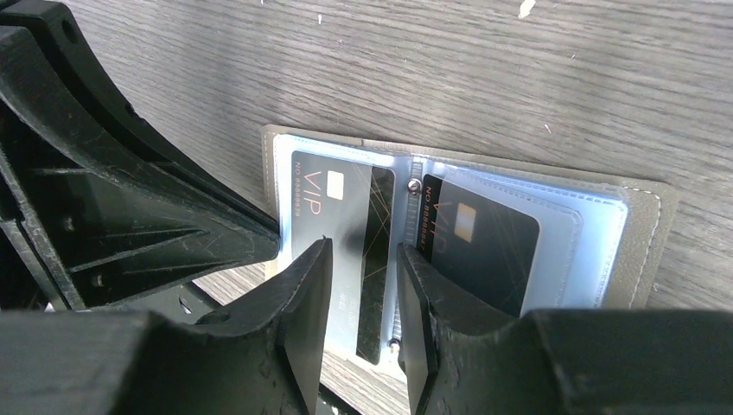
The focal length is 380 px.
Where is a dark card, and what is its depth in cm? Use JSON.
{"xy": [477, 237], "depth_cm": 12.7}
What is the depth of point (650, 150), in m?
0.105
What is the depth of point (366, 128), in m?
0.152
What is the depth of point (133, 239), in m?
0.145
